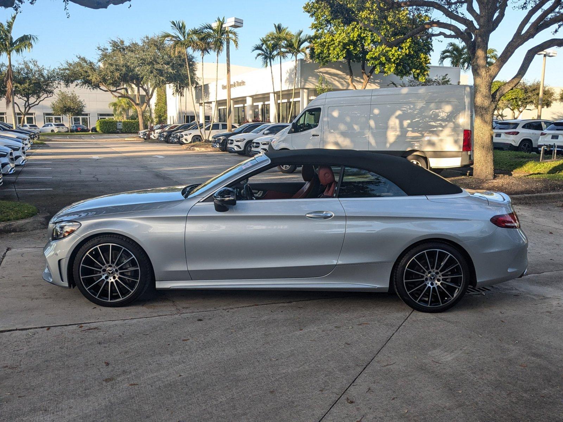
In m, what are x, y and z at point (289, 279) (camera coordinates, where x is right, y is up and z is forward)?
(0.07, -0.63, 4.90)

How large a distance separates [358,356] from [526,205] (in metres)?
8.35

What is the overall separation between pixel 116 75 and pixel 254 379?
5973 centimetres

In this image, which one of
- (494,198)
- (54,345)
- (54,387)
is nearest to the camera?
(54,387)

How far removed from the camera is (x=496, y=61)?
550 inches

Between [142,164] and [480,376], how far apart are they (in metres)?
19.5

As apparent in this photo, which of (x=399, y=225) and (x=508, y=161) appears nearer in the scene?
(x=399, y=225)

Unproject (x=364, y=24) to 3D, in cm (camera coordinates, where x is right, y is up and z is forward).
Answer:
(254, 574, 1631)

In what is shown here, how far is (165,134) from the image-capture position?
43.7 meters

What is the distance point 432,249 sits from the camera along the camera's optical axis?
4859 millimetres

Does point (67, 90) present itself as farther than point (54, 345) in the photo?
Yes

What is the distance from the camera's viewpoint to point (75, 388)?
137 inches

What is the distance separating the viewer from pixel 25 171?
708 inches

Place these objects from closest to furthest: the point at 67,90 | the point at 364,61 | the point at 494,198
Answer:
the point at 494,198
the point at 364,61
the point at 67,90

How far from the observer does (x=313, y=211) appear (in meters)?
4.84

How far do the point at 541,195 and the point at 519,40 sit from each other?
14.9 ft

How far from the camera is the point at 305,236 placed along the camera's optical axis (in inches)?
189

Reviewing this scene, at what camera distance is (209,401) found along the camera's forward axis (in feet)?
11.0

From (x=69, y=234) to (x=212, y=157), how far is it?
21257 mm

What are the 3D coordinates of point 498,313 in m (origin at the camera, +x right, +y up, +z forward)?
(2.03, -0.96, 4.97)

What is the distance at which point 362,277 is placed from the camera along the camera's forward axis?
16.1 feet

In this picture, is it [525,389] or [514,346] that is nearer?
[525,389]

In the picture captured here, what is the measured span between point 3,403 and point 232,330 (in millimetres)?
1779
